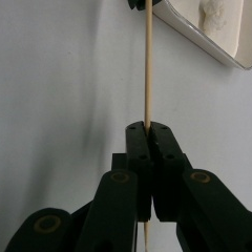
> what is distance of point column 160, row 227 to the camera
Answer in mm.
Around 155 millimeters.
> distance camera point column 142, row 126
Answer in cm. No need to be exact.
9 centimeters or so.
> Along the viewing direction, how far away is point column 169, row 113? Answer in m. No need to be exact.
I'd estimate 0.15 meters.
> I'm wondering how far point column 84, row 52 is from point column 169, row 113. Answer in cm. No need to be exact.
Around 7 centimeters.
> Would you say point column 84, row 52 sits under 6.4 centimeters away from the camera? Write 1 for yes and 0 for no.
0
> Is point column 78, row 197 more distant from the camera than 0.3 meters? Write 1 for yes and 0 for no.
0
